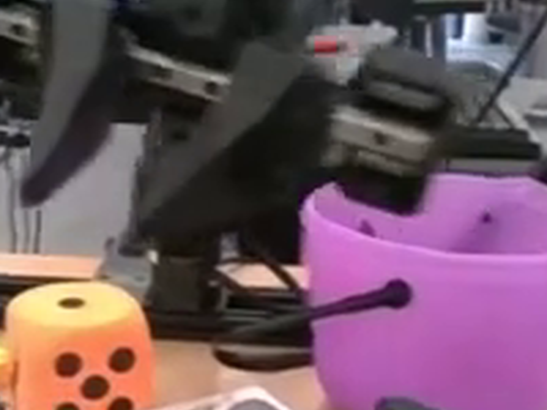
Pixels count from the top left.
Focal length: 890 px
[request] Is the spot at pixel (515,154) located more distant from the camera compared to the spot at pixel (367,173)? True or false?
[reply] true
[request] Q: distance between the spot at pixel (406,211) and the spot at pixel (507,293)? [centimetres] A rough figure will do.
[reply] approximately 18cm
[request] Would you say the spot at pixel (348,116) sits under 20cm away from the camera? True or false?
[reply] false
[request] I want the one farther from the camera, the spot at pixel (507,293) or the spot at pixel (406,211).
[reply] the spot at pixel (507,293)
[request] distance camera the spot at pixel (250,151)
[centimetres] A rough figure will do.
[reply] approximately 29cm
